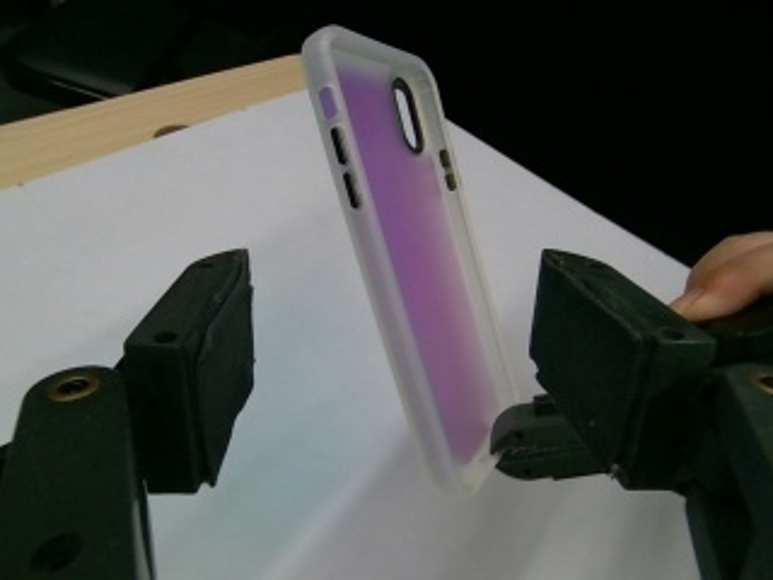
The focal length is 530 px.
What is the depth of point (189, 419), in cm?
7.4
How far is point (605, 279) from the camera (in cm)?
9.4
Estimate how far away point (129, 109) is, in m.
0.485
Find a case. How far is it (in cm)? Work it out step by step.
Pixel: (407, 254)
Opposite edges: (357, 36), (483, 477)
Apparent size = √((483 - 357)² + (477 - 36)²) = 459 px
True size ≈ 15.4 cm
Depth = focal length × true size / apparent size = 530 × 15.4 / 459 = 17.8 cm
